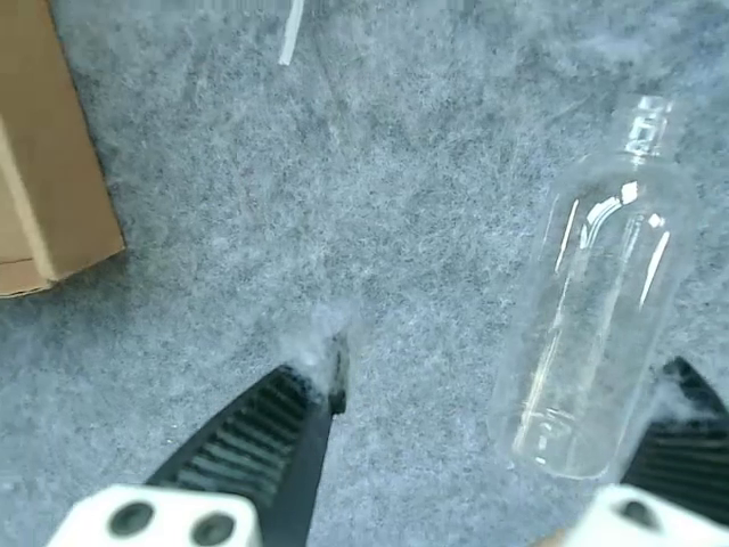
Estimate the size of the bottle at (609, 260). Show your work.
Real size ≈ 13.7 cm
Endpoints: (538, 467), (665, 98)
Apparent size = √((665 − 538)² + (467 − 98)²) = 390 px
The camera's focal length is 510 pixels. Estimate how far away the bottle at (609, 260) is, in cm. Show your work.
Distance from the camera = focal length × real size ÷ apparent size = 510 × 13.7 ÷ 390 = 17.9 cm
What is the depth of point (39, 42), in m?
0.161
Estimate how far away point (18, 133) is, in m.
0.149
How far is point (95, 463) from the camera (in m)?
0.233
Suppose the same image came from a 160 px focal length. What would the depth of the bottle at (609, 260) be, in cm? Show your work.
Distance from the camera = focal length × real size ÷ apparent size = 160 × 13.7 ÷ 390 = 5.6 cm
